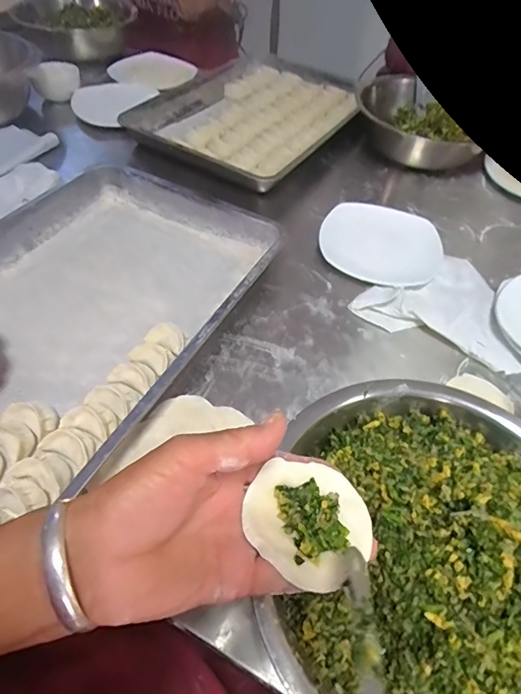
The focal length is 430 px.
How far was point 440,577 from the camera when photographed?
0.997ft

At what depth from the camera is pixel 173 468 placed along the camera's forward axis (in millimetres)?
205

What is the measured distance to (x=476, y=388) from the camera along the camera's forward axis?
510mm

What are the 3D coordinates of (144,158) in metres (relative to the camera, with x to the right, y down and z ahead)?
(-0.233, -0.380, 0.864)

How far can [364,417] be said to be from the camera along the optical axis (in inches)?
16.04

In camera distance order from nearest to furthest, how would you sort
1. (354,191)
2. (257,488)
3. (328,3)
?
(257,488) < (354,191) < (328,3)

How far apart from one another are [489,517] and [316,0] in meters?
1.715

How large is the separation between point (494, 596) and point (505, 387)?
0.294 meters

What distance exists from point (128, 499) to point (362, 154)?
84.7 cm

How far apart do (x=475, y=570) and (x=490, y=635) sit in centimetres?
4.0

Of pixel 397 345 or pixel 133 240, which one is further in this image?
pixel 133 240

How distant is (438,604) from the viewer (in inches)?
11.61

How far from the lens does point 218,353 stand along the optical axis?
20.54 inches

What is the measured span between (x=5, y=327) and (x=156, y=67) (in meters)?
0.799

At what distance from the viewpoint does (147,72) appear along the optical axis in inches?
39.74

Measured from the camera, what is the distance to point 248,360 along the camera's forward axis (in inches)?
20.34

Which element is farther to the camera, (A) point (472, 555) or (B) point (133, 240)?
(B) point (133, 240)

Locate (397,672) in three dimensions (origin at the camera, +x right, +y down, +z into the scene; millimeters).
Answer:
(102, 243, 320)

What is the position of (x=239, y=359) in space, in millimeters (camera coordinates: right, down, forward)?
(-26, 15, 518)

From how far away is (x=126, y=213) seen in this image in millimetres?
687

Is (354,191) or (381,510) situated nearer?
(381,510)

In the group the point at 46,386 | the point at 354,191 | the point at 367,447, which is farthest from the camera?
the point at 354,191

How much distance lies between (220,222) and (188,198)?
5.9 centimetres
